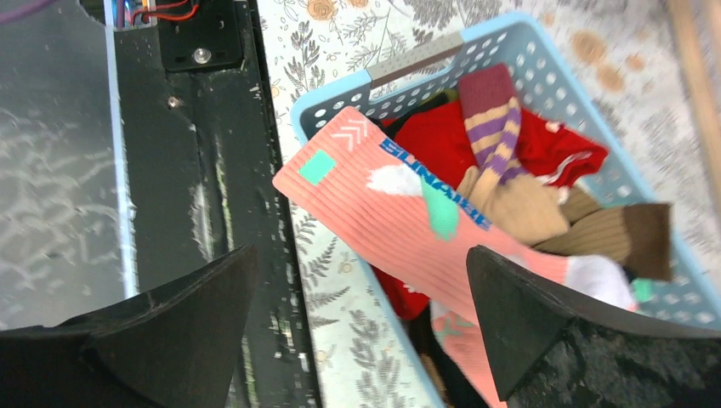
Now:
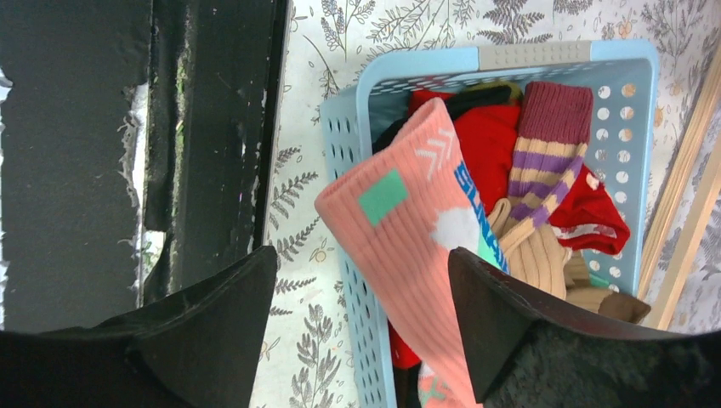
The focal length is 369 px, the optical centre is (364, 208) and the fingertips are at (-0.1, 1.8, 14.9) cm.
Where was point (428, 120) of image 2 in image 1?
[336, 116]
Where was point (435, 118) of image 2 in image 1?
[343, 114]
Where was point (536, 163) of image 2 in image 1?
[485, 131]
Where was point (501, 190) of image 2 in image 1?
[465, 162]
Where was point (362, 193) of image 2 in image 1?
[299, 168]
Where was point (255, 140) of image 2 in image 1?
[273, 196]
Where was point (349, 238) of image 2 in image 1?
[297, 196]
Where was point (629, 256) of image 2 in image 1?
[622, 169]
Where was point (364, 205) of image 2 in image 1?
[303, 174]
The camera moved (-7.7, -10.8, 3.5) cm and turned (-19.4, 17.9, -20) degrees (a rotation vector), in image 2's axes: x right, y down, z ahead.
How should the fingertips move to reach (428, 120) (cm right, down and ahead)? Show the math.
Match in image 1: (336, 116)
Lens distortion: small
With the camera's turn undone = (336, 116) rotated by (19.4, -17.9, 20) degrees = (267, -74)
Parallax in y = -74 - 120 = -194 px
Pixels from centre = -74 - 208 = -282 px
Depth = (focal length · move down - pixels from centre · move ahead) / parallax = (369 · (-10.8) - (-282) · 3.5) / (-194) = (-3985.2 - (-987)) / (-194) = -2998.2 / (-194) = 15.5 cm
Right of the camera = (x - centre x) · depth / focal length = (428 - 364) · 15.5 / 369 = 2.7 cm
Down from the camera = (y - centre y) · depth / focal length = (120 - 208) · 15.5 / 369 = -3.7 cm
From the fingertips = (right, down, depth) - fingertips = (2.7, -3.7, 15.5) - (-0.1, 1.8, 14.9) = (2.8, -5.5, 0.6) cm
Between the fingers? no
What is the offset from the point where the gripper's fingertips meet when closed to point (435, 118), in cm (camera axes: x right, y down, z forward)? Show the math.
Match in image 1: (343, 114)
Lens distortion: small
With the camera's turn undone = (343, 114) rotated by (19.4, -17.9, 20) degrees = (277, -72)
Parallax in y = -72 - 118 = -190 px
Pixels from centre = -72 - 208 = -280 px
Depth = (focal length · move down - pixels from centre · move ahead) / parallax = (369 · (-10.8) - (-280) · 3.5) / (-190) = (-3985.2 - (-980)) / (-190) = -3005.2 / (-190) = 15.8 cm
Right of the camera = (x - centre x) · depth / focal length = (435 - 364) · 15.8 / 369 = 3.0 cm
Down from the camera = (y - centre y) · depth / focal length = (118 - 208) · 15.8 / 369 = -3.9 cm
From the fingertips = (right, down, depth) - fingertips = (3.0, -3.9, 15.8) - (-0.1, 1.8, 14.9) = (3.1, -5.7, 0.9) cm
Between the fingers? no
